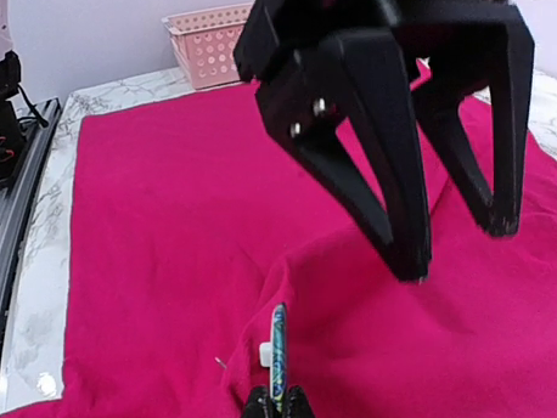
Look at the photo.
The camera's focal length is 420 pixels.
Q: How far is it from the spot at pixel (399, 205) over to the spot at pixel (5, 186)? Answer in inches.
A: Around 17.1 in, point to point.
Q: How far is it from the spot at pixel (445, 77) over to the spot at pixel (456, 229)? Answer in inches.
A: Around 5.2 in, point to point.
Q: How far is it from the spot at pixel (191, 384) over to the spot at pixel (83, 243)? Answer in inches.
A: Around 5.8 in, point to point.
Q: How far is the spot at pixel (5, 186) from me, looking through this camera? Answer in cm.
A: Around 39.2 cm.
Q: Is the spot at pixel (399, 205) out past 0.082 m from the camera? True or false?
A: True.
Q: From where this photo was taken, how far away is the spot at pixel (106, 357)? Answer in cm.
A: Estimated at 19.5 cm.
